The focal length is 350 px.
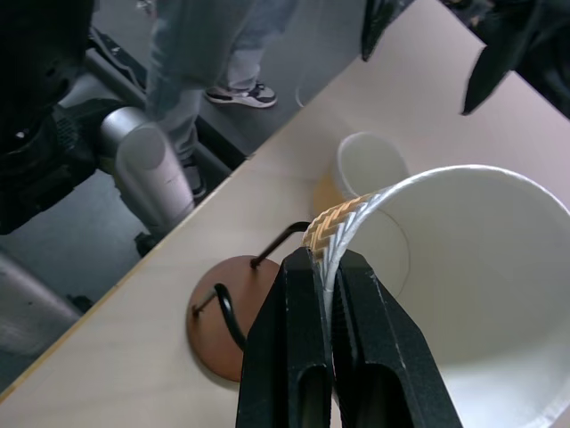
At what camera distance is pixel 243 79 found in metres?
1.077

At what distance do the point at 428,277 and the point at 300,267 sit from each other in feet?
0.275

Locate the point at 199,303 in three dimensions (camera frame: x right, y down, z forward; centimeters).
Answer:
(-6.7, 7.4, 28.9)

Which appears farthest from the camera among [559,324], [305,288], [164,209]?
[164,209]

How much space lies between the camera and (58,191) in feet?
1.258

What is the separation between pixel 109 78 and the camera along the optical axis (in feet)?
3.508

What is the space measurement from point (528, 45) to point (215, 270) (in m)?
0.276

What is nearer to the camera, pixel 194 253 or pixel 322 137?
pixel 194 253

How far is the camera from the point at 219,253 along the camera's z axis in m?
0.322

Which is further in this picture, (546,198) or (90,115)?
(90,115)

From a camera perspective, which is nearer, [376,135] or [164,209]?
[376,135]

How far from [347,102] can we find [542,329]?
37.7 centimetres

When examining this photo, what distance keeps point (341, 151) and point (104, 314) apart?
234 mm

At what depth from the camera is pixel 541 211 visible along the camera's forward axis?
0.303ft

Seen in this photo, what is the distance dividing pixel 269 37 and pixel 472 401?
0.887 metres

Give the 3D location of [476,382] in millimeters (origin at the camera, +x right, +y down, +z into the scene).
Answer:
(61, 52, 108)

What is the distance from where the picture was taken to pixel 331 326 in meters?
0.073

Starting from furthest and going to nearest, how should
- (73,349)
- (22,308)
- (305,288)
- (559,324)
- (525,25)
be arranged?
(22,308)
(73,349)
(525,25)
(559,324)
(305,288)

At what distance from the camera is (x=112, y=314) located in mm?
276

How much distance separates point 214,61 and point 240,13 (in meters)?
0.136

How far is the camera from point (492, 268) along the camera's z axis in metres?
0.114

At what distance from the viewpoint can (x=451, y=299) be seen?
5.04 inches

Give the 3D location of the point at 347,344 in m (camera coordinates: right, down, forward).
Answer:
(0.012, 0.024, 0.064)
